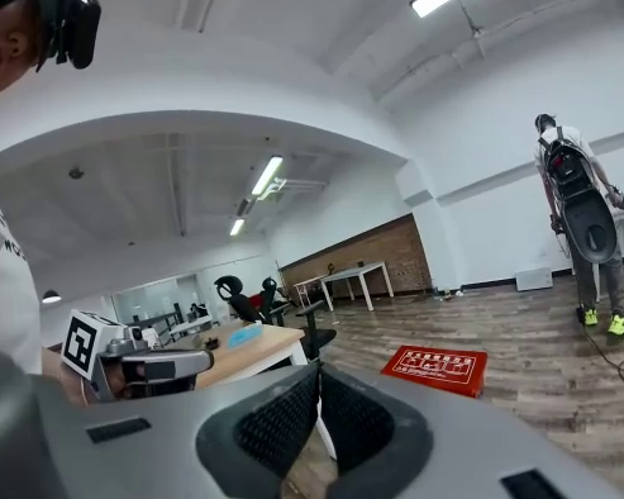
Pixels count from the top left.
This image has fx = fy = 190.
1. is the red lid at (434, 369) closer than 0.3 m to the camera
A. Yes
B. No
B
2. is the spot at (286, 224) closer than 4 m to the camera
A. Yes
B. No
B
3. is the spot at (194, 174) closer than 2 m to the camera
A. Yes
B. No
B
4. is the spot at (191, 191) closer than 5.7 m to the camera
A. Yes
B. No
A
